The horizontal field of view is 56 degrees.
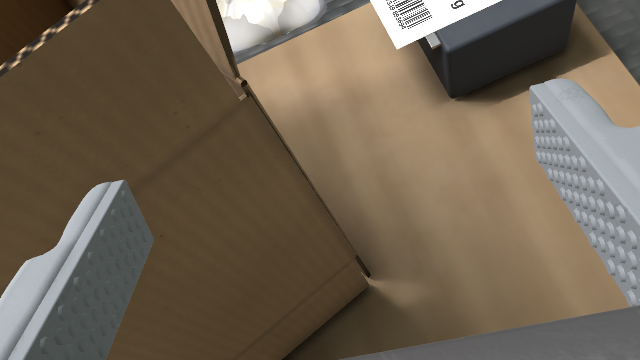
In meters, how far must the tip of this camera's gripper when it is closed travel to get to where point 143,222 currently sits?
0.05

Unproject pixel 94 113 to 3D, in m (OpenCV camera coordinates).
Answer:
(-0.069, -0.020, 0.184)

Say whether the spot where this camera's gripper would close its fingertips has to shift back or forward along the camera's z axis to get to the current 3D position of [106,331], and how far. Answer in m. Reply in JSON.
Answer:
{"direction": "back", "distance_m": 0.025}

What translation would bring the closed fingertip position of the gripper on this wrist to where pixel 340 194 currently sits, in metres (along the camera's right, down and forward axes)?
(0.016, 0.016, 0.369)

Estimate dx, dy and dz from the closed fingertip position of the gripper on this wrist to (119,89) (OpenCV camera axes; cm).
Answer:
(-6.3, -2.4, 3.1)

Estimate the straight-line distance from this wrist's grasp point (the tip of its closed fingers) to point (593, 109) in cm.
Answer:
6.2

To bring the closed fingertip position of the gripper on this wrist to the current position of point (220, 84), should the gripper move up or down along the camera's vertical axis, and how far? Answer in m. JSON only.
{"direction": "up", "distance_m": 0.030}

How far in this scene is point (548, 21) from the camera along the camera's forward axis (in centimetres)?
47.7

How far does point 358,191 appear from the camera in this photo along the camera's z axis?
0.52m

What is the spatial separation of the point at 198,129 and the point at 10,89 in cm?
7.1

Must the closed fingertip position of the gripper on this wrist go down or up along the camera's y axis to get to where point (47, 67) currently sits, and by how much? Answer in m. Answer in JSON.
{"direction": "up", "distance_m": 0.027}

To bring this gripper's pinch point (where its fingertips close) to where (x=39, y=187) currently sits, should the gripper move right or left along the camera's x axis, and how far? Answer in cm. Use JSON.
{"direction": "left", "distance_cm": 9.1}

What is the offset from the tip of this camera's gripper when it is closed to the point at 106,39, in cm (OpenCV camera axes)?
(-6.1, -3.6, 1.6)

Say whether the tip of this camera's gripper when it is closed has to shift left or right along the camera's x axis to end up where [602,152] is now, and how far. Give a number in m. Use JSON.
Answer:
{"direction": "right", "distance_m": 0.049}

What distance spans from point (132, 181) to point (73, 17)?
7.3cm

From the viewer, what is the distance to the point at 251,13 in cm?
59.7

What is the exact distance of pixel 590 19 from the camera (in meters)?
0.54

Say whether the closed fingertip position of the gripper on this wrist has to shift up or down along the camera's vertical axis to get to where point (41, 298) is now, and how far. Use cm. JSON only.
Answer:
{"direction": "down", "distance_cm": 2.6}

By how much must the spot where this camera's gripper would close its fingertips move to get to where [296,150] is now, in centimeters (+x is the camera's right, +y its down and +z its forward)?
(-2.3, -2.4, 39.7)

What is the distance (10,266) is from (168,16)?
0.344ft
